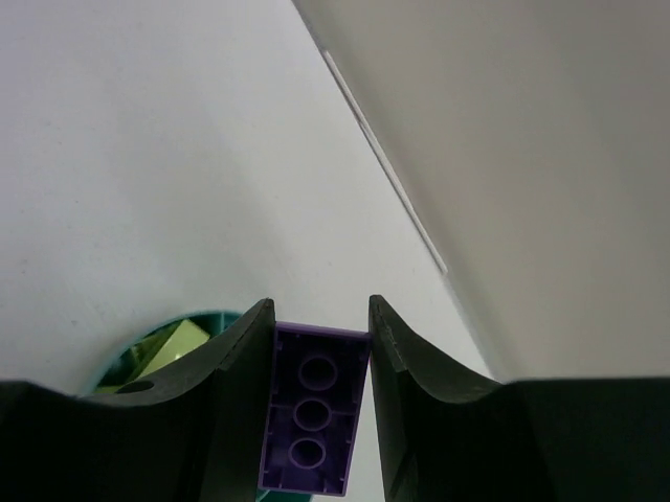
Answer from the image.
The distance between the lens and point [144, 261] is 32.3 centimetres.
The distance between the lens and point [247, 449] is 9.6 centimetres.
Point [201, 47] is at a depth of 40.4 centimetres.
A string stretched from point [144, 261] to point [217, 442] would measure 28.4 centimetres.
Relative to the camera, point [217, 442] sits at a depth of 7.3 centimetres.
